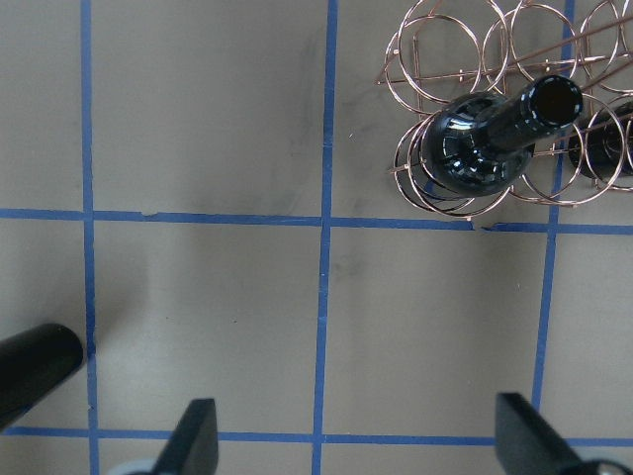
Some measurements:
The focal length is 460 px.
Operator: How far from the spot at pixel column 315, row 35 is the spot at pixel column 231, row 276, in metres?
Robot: Around 0.259 m, point to point.
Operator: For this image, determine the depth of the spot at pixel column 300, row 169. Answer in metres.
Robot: Somewhere near 0.469 m.
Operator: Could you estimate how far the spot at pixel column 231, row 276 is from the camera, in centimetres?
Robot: 48.0 cm from the camera.
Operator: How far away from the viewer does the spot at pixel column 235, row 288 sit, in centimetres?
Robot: Looks like 48.2 cm.
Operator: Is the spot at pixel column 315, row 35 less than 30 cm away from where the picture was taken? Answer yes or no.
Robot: no
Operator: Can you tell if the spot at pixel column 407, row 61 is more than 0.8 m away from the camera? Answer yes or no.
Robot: no
